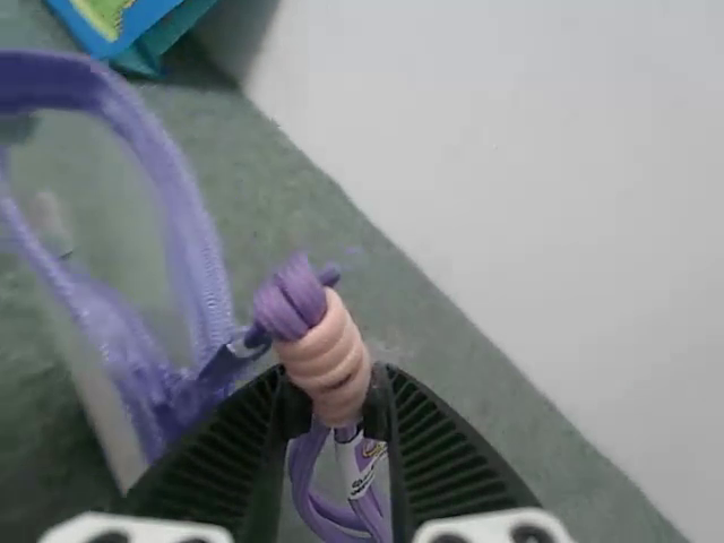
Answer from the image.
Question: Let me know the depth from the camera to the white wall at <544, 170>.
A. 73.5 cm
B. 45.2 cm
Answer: B. 45.2 cm

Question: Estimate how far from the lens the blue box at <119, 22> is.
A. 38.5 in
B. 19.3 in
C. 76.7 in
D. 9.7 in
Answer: B. 19.3 in

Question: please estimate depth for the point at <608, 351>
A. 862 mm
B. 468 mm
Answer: B. 468 mm

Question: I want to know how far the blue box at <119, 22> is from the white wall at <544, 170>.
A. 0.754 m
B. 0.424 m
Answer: B. 0.424 m

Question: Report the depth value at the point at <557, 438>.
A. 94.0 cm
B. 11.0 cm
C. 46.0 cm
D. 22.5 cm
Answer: C. 46.0 cm

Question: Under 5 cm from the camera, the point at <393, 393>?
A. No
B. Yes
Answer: A. No

